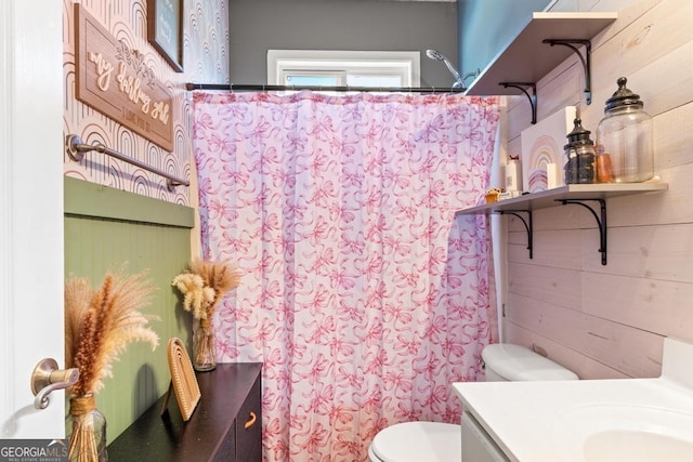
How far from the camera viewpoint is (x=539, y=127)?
1.40 metres

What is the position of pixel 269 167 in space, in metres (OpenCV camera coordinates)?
(-0.35, -0.29, 1.73)

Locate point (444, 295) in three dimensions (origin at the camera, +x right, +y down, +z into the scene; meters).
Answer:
(0.45, 0.30, 1.78)

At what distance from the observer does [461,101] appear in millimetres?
1784

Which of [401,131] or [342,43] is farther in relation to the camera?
[342,43]

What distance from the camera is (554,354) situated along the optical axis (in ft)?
4.68

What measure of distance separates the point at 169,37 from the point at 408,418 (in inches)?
73.8

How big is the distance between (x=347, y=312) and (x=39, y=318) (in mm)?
1284

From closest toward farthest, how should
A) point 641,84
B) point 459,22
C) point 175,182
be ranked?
point 641,84 < point 175,182 < point 459,22

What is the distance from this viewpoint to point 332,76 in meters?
2.64

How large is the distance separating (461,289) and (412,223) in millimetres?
387

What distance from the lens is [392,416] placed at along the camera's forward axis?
1752 mm

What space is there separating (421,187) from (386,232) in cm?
26

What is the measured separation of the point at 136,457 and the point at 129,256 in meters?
0.55

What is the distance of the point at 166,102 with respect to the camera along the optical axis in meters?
1.45

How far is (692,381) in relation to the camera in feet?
2.78

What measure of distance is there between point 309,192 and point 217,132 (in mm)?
493

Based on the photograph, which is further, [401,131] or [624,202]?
[401,131]

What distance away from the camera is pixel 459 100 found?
1.78m

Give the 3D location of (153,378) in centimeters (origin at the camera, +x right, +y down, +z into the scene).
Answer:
(-66, 50, 133)

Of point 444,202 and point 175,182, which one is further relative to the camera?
point 444,202

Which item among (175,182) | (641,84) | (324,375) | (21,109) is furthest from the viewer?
(324,375)

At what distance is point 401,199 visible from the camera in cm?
176
